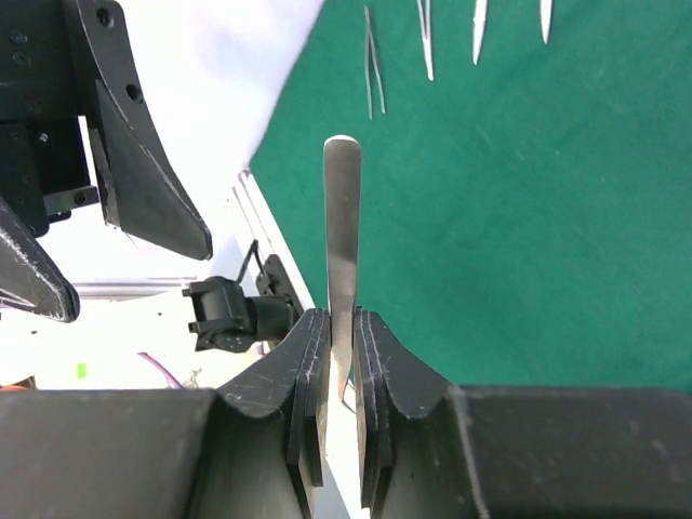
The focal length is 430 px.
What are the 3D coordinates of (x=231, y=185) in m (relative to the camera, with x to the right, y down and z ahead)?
(-0.207, -0.134, 0.787)

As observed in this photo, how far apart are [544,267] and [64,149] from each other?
1.057 ft

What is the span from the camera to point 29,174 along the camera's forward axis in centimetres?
18.1

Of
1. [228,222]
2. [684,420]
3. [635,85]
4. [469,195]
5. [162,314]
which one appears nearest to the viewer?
[684,420]

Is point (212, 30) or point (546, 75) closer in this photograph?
point (546, 75)

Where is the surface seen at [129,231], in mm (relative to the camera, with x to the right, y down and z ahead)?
(-101, -12, 199)

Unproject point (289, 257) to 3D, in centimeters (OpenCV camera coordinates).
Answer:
(-8.0, 0.0, 62.6)

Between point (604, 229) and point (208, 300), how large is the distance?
411mm

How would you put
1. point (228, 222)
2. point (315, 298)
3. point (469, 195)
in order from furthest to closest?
point (228, 222), point (315, 298), point (469, 195)

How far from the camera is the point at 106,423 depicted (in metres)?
0.031

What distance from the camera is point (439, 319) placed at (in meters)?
0.407

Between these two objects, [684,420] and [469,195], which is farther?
[469,195]

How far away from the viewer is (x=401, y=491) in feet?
0.194

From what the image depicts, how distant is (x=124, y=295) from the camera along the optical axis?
0.806m

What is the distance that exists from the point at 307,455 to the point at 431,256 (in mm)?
359

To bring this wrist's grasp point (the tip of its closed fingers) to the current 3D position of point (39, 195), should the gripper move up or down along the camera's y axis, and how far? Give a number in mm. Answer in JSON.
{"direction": "up", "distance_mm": 46}

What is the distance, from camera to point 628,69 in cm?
29.1

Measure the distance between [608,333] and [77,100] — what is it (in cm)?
34.4

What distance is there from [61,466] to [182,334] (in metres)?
0.496

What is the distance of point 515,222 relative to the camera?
352 mm

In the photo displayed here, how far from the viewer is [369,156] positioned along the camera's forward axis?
49.7cm

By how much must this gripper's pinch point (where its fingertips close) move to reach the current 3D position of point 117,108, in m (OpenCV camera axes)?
(-0.092, -0.082, 0.028)

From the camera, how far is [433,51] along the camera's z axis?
430mm

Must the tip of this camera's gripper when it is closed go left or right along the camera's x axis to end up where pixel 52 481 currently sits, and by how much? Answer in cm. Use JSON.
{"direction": "left", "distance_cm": 1.7}

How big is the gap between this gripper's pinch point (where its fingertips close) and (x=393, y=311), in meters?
0.313

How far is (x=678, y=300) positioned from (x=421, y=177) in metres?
0.241
